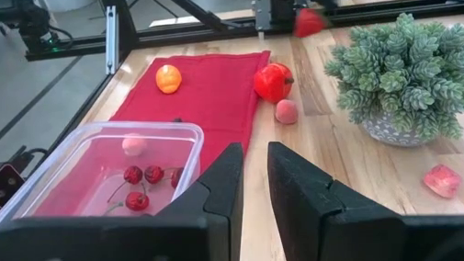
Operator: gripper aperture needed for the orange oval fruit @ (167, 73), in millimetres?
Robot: ~43 millimeters
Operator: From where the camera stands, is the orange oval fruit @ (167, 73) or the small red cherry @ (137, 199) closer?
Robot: the small red cherry
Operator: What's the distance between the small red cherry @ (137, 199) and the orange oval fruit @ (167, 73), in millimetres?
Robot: ~250 millimeters
